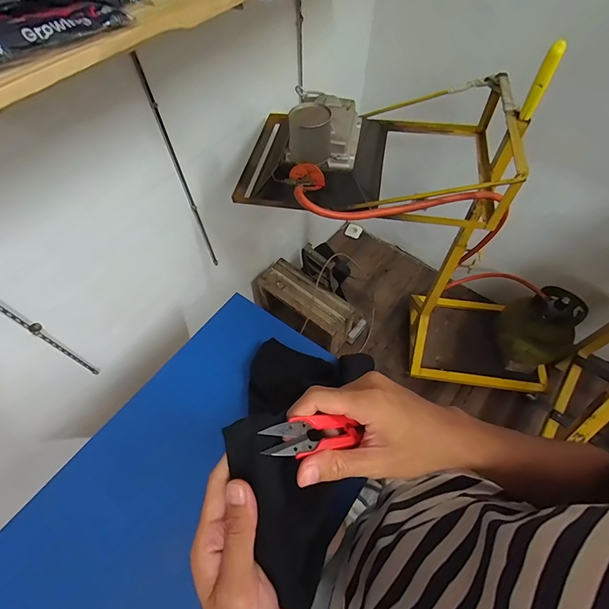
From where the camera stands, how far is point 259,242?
1495 millimetres

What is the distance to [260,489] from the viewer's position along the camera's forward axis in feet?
0.78

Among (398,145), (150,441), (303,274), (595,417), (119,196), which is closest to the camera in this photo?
(150,441)

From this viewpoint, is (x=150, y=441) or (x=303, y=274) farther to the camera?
(x=303, y=274)

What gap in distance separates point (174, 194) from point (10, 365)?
57.7 centimetres

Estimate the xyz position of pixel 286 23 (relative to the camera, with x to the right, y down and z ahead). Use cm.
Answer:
(-4.9, -77.1, 97.1)

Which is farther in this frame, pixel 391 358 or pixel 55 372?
pixel 391 358

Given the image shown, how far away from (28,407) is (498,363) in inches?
63.89

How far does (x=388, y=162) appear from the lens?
4.417 ft

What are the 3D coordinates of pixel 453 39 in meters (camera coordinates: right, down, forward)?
(0.443, -0.785, 1.050)

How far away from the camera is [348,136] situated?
32.52 inches

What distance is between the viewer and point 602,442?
1338mm

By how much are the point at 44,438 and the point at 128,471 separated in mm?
405

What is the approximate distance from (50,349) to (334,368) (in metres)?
0.70

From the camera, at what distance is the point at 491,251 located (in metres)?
1.49

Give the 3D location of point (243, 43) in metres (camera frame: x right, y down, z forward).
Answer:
(-0.170, -0.728, 0.986)

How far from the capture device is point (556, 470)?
317 mm

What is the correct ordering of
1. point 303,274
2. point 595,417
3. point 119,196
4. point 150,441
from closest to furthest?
point 150,441
point 119,196
point 595,417
point 303,274

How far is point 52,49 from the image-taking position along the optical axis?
341 mm

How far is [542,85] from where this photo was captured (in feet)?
2.25

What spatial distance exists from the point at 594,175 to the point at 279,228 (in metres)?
1.08

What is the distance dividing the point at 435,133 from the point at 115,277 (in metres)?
1.03

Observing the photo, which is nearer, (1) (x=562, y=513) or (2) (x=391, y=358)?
(1) (x=562, y=513)
